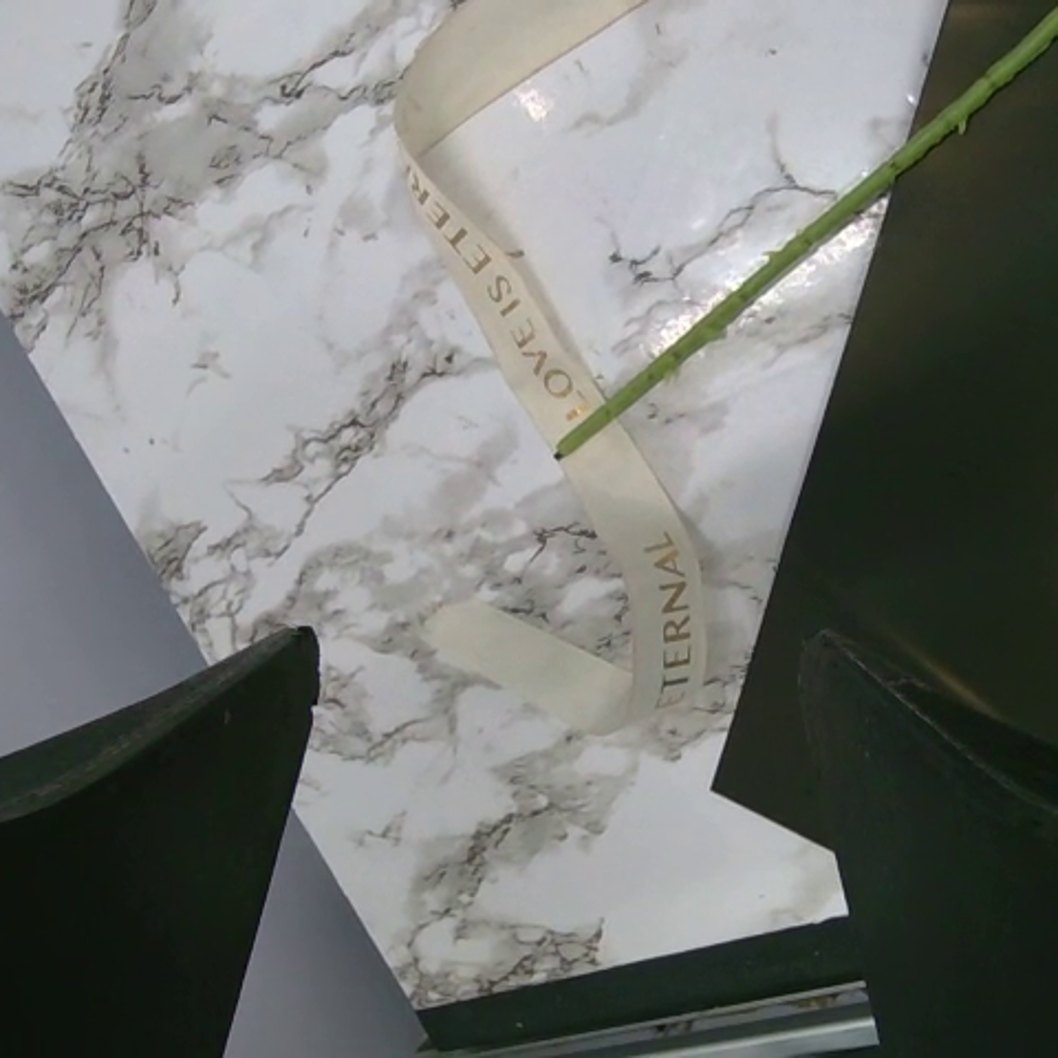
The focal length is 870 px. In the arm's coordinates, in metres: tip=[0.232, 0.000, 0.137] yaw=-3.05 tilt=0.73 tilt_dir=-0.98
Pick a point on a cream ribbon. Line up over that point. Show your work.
Cream ribbon: pixel (490, 45)
Spot straight below the gripper: (734, 507)
Gap right in the image ≈ -0.076 m
Gap up in the image ≈ 0.134 m
Image right, in the arm's axes = (cos(yaw), sin(yaw)) = (cos(-3.05), sin(-3.05)) = (-0.996, -0.091)
Image up, in the arm's axes = (-sin(yaw), cos(yaw)) = (0.091, -0.996)
Move = gap right · image right + gap up · image up = -0.076 · (-0.996, -0.091) + 0.134 · (0.091, -0.996) = (0.088, -0.127) m
Goal = tip + move = (0.232, 0.000) + (0.088, -0.127) = (0.320, -0.127) m
Length of the move = √(0.088² + (-0.127)²) = 0.155 m
Lined up already (within 0.02 m)? 0.155 ≥ 0.02, so no
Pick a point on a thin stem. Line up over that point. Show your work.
Thin stem: pixel (854, 203)
Spot straight below the gripper: (734, 507)
Gap right in the image ≈ 0.031 m
Gap up in the image ≈ 0.084 m
Image right, in the arm's axes = (cos(yaw), sin(yaw)) = (cos(-3.05), sin(-3.05)) = (-0.996, -0.091)
Image up, in the arm's axes = (-sin(yaw), cos(yaw)) = (0.091, -0.996)
Move = gap right · image right + gap up · image up = 0.031 · (-0.996, -0.091) + 0.084 · (0.091, -0.996) = (-0.023, -0.086) m
Goal = tip + move = (0.232, 0.000) + (-0.023, -0.086) = (0.209, -0.086) m
Length of the move = √((-0.023)² + (-0.086)²) = 0.089 m
Lined up already (within 0.02 m)? 0.089 ≥ 0.02, so no
